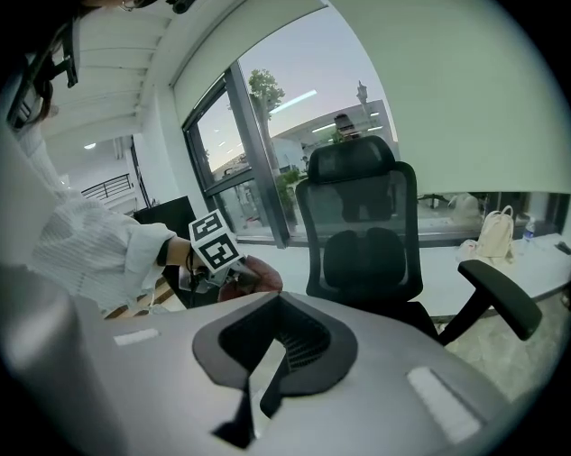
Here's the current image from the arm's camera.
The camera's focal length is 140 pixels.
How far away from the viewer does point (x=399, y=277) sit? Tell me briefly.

Somewhere near 0.412 m.

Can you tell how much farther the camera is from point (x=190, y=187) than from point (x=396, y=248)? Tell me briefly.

About 0.909 m further away.

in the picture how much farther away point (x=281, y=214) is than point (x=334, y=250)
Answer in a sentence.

Point (x=281, y=214) is 0.565 m farther back.

